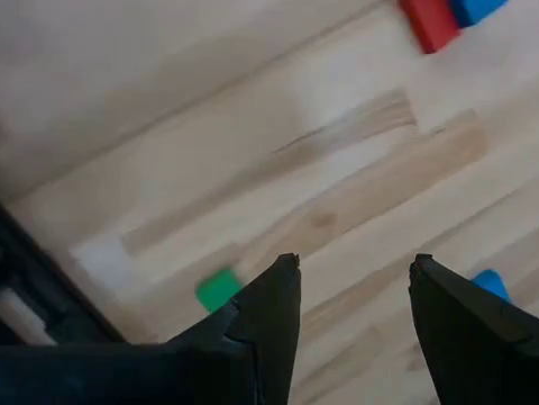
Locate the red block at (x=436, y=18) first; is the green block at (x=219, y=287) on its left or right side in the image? left
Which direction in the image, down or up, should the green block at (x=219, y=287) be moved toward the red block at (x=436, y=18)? up
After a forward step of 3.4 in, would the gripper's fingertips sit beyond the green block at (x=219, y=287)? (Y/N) N
